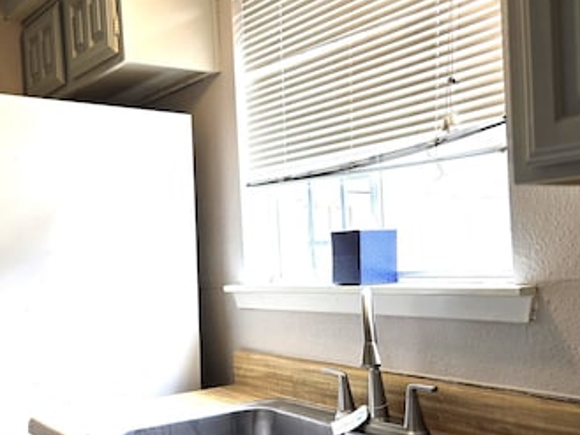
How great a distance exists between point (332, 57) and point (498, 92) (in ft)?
1.76

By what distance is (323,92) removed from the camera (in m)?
1.93

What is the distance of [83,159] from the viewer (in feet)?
6.44

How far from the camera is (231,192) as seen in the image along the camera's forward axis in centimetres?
222

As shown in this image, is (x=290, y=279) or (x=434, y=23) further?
(x=290, y=279)

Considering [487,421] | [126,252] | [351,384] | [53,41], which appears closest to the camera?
[487,421]

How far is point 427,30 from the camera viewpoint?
163 cm

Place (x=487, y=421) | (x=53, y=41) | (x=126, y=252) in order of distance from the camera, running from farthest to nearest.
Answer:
(x=53, y=41)
(x=126, y=252)
(x=487, y=421)

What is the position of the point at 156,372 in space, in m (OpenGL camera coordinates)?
(-0.38, -0.44, -2.04)

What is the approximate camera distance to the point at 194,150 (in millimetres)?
2384

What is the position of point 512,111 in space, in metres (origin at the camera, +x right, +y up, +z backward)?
(0.30, 0.14, -1.04)

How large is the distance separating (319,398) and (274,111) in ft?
2.63

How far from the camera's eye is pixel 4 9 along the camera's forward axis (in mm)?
2724

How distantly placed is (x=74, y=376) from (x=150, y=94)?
1043 millimetres

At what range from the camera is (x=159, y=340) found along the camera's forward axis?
2061 millimetres

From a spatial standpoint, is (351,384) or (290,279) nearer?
(351,384)

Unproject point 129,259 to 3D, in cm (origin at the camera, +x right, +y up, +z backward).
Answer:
(-45, -12, -203)

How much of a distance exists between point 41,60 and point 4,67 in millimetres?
221

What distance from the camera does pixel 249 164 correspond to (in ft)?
7.14

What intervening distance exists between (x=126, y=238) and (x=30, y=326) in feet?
1.19

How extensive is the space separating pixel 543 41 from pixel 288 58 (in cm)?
112

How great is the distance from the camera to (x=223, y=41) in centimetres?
226

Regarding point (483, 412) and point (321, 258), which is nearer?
point (483, 412)
